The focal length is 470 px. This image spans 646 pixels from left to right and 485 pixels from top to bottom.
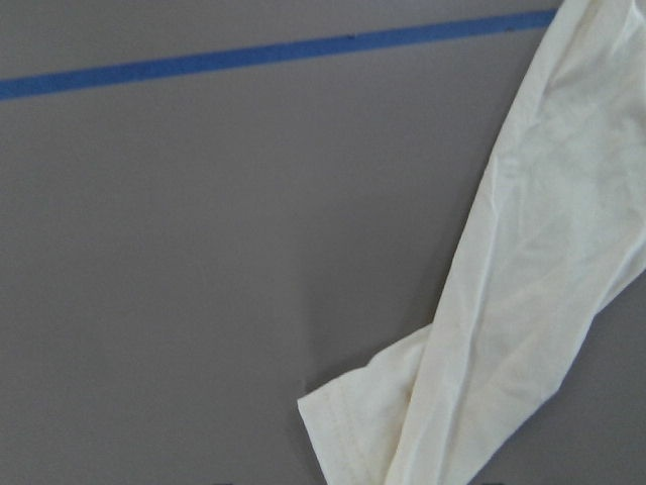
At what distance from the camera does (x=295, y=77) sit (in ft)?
0.754

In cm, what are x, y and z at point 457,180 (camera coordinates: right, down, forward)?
(6.7, -3.2, 23.4)

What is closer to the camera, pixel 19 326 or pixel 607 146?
pixel 19 326

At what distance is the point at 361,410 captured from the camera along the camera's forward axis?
20.4 cm

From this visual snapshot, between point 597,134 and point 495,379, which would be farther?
point 597,134

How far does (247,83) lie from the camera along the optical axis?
0.742ft

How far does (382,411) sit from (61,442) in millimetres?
135

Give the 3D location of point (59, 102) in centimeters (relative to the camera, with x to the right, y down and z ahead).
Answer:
(-12.0, -6.5, 21.3)

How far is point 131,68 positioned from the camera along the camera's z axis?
0.220 metres

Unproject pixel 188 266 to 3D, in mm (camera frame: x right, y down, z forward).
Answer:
(-61, 9, 211)

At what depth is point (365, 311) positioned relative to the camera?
0.717 ft

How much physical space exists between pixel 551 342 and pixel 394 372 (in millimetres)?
75

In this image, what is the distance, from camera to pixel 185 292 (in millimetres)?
209

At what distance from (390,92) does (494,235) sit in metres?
0.087

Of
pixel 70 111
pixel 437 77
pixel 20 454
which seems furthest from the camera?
pixel 437 77

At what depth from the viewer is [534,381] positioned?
0.214 m

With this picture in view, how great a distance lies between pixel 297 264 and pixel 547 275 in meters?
0.118

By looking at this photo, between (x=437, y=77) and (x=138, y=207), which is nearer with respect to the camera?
(x=138, y=207)

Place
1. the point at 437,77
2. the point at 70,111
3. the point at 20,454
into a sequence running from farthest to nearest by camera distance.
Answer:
the point at 437,77 > the point at 70,111 > the point at 20,454

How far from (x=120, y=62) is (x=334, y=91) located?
0.333ft

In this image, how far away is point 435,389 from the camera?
0.204 meters

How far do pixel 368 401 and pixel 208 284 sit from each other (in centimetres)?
8.8

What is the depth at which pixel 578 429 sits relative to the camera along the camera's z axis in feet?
0.728
